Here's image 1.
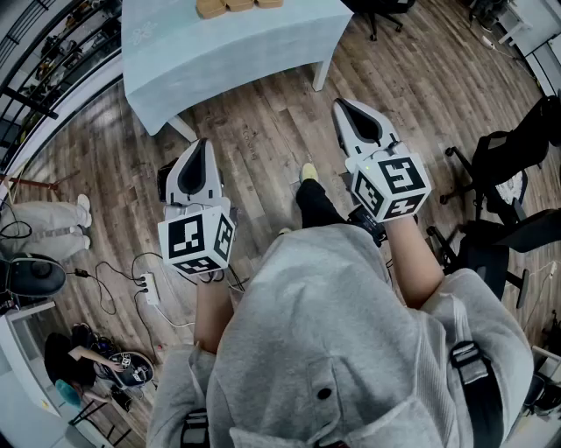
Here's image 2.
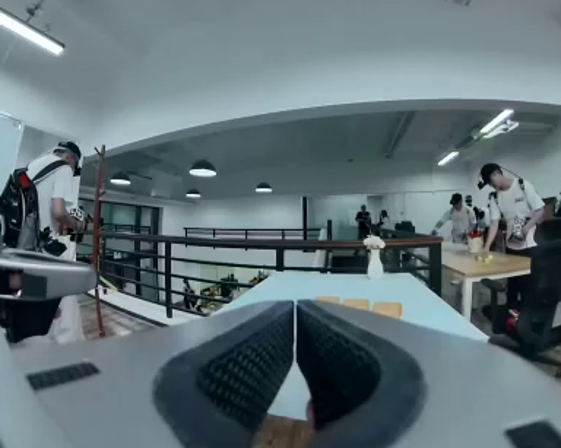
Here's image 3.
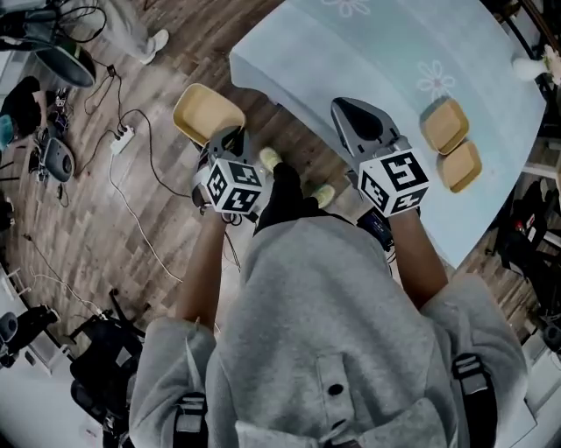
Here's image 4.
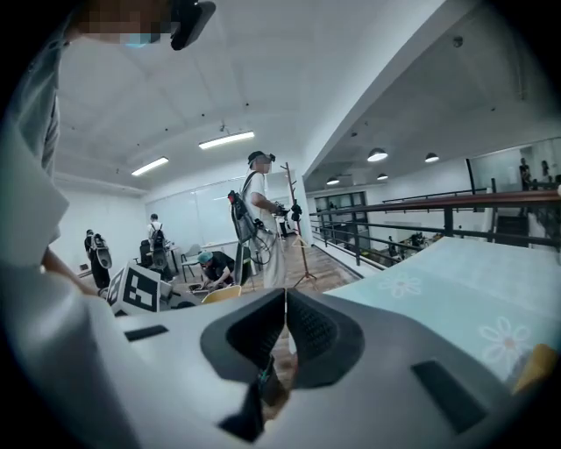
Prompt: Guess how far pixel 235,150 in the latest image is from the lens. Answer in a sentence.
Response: The distance between the lens and pixel 235,150 in the latest image is 3.35m.

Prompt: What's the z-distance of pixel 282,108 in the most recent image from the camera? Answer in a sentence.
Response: The scene depth at pixel 282,108 in the most recent image is 2.58m.

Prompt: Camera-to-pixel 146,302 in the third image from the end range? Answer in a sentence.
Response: Relative to the camera, pixel 146,302 in the third image from the end sits at a depth of 2.53m.

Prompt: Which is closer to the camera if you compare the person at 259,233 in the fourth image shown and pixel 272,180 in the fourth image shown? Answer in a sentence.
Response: Comparing the person at 259,233 in the fourth image shown and pixel 272,180 in the fourth image shown, the smaller distance from the camera belongs to the person at 259,233 in the fourth image shown.

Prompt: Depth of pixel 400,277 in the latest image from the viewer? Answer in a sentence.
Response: The distance from the camera to pixel 400,277 in the latest image is 0.36m.

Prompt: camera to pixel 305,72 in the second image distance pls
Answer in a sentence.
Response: Seen from the camera, pixel 305,72 in the second image lies at a depth of 1.79m.

